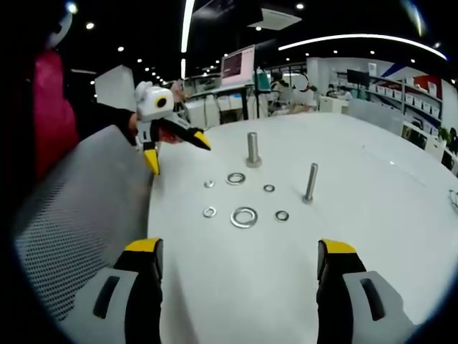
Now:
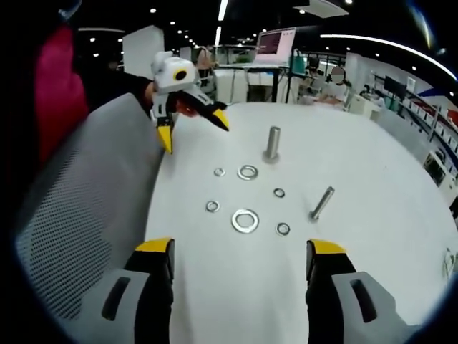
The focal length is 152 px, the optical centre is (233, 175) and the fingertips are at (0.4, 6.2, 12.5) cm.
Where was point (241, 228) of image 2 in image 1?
[240, 224]
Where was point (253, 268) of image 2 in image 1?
[258, 256]
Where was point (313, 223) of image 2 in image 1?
[309, 204]
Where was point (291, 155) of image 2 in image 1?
[272, 156]
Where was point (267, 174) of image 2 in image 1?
[254, 176]
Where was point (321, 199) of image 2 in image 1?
[309, 179]
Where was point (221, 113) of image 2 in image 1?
[201, 134]
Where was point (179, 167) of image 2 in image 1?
[169, 188]
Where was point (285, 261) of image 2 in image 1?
[291, 243]
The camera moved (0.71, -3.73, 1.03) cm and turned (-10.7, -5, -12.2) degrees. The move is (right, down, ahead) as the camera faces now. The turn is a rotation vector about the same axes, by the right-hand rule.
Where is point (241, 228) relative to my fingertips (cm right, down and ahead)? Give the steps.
Same point in image 1: (240, 224)
Lens distortion: small
With the camera's turn undone = (240, 224) rotated by (10.7, 5, 12.2) degrees = (246, 196)
Disparity in y = 196 - 228 = -32 px
Pixels from centre = 196 - 175 = 21 px
Depth = (focal length · move down - pixels from centre · move ahead) / disparity = (152 · (-3.73) - 21 · 1.03) / (-32) = (-566.96 - 21.63) / (-32) = -588.59 / (-32) = 18.4 cm
Right of the camera ≈ 0.9 cm
Down from the camera ≈ 6.6 cm
From the fingertips = (right, down, depth) - fingertips = (0.9, 6.6, 18.4) - (0.4, 6.2, 12.5) = (0.5, 0.4, 5.9) cm
Between the fingers? no
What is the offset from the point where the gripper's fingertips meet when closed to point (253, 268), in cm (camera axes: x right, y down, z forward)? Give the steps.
Same point in image 1: (258, 256)
Lens distortion: too large to triangulate
Depth by eye ≈ 14.6 cm
Right of the camera ≈ 2.2 cm
Down from the camera ≈ 10.3 cm
From the fingertips = (right, down, depth) - fingertips = (2.2, 10.3, 14.6) - (0.4, 6.2, 12.5) = (1.8, 4.1, 2.1) cm
Between the fingers? no
